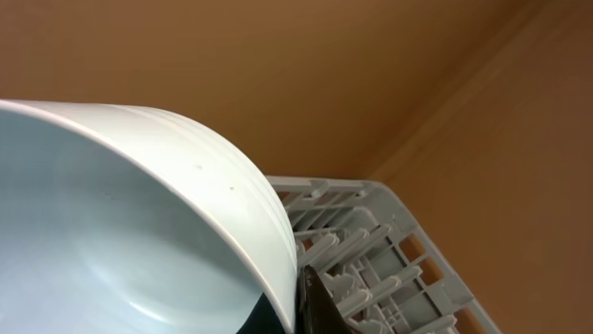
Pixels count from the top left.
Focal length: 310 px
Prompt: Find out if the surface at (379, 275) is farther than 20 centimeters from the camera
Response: Yes

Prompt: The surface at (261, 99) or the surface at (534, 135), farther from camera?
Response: The surface at (534, 135)

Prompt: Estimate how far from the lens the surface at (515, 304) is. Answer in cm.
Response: Roughly 45.1 centimeters

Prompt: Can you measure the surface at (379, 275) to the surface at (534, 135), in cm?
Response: Roughly 31.2 centimeters

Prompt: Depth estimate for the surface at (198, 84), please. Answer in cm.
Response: Roughly 25.2 centimeters

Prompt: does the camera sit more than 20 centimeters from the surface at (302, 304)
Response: No

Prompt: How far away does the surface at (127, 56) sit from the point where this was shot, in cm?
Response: Roughly 20.5 centimeters

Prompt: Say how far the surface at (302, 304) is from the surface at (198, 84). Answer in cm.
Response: Roughly 22.3 centimeters

